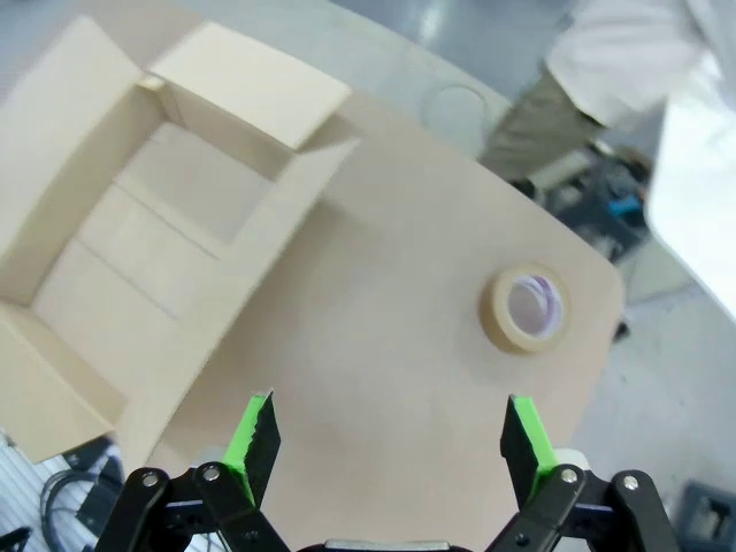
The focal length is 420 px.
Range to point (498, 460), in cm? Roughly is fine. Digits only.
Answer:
47
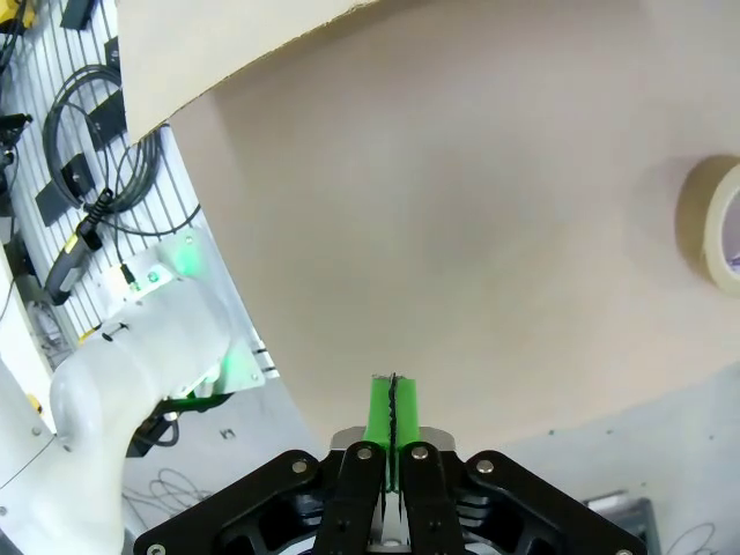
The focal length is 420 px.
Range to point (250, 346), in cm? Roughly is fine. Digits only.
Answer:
51
